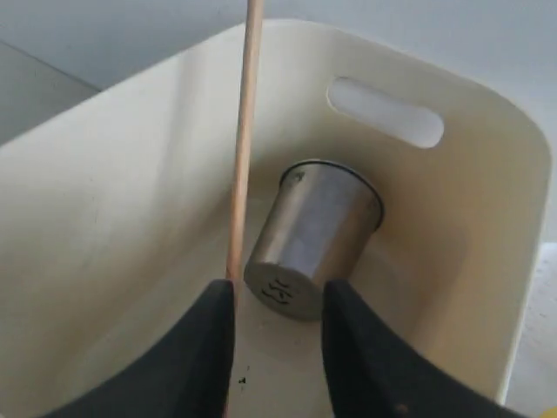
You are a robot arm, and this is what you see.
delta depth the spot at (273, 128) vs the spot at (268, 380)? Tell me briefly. Measured from the camera, the spot at (273, 128) sits behind the spot at (268, 380) by 5.4 centimetres.
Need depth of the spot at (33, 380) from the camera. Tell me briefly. The spot at (33, 380) appears at a camera distance of 20.7 centimetres.
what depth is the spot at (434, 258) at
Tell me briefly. The estimated depth of the spot at (434, 258) from the camera is 27.5 centimetres.
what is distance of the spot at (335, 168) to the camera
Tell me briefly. The distance from the camera to the spot at (335, 168) is 27.4 centimetres.
